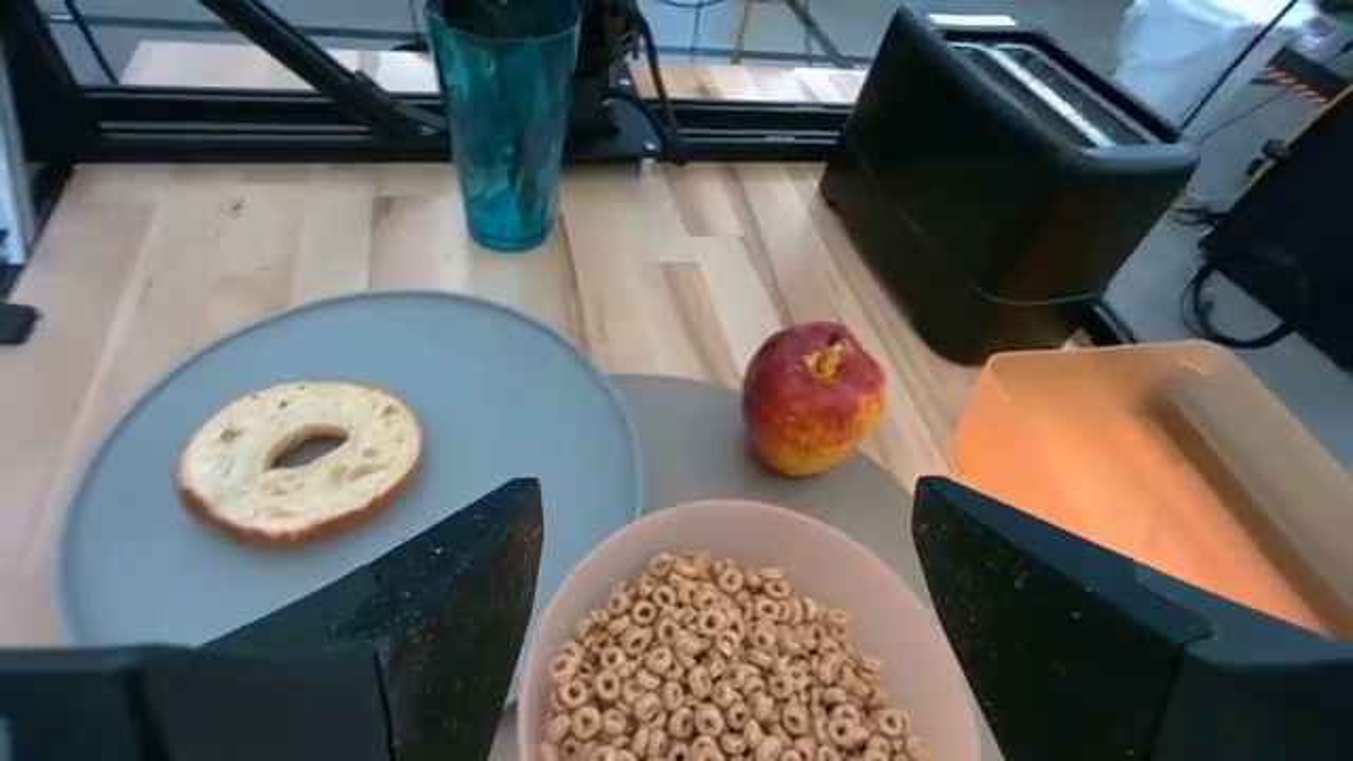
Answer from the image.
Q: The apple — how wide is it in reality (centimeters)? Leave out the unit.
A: 8.1
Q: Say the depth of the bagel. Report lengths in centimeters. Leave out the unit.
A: 31.9
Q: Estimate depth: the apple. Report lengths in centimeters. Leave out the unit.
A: 34.7
